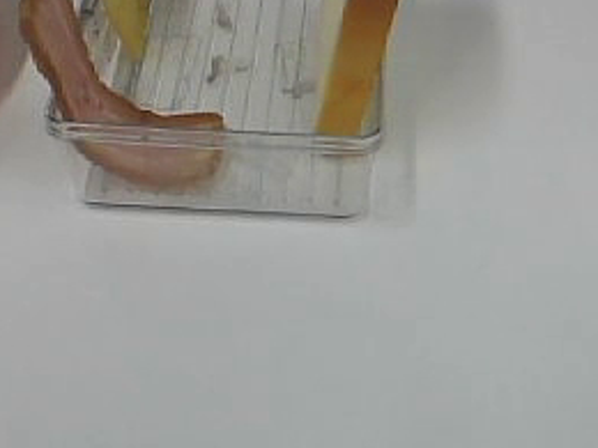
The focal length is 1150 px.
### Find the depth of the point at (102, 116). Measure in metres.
0.473 metres

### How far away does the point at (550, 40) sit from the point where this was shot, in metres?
0.561 metres

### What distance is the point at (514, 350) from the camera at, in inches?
17.1 inches

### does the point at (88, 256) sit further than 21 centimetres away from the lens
yep

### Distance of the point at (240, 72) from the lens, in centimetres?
54.4 centimetres

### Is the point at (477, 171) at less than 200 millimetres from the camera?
nope

